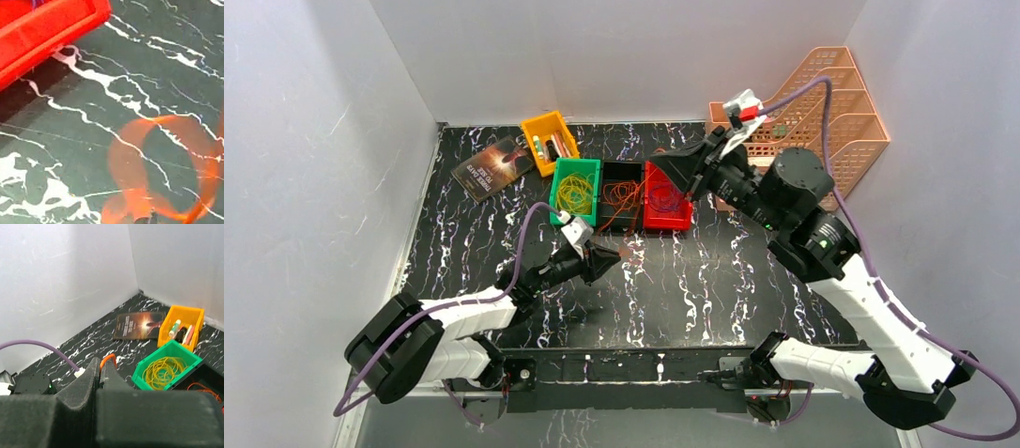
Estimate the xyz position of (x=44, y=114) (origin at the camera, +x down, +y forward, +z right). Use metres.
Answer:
(0.003, 0.331, -0.042)

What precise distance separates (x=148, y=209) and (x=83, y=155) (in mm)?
53

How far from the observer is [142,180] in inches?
12.21

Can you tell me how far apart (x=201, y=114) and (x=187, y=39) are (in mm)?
76

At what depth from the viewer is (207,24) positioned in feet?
1.370

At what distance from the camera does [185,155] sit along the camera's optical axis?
0.328 m

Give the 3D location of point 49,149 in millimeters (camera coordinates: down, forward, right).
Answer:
(24, 315, -38)

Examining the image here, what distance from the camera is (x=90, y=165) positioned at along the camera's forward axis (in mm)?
311

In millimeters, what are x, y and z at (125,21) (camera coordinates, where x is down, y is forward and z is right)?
(-69, 402, 12)

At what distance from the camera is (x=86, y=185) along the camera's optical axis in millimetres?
302

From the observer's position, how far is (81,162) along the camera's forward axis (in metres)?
0.312

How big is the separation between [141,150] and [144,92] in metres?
0.051

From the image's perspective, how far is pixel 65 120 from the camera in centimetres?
33.1

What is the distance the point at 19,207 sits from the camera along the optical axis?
0.938ft

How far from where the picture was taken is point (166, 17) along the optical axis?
41.4cm
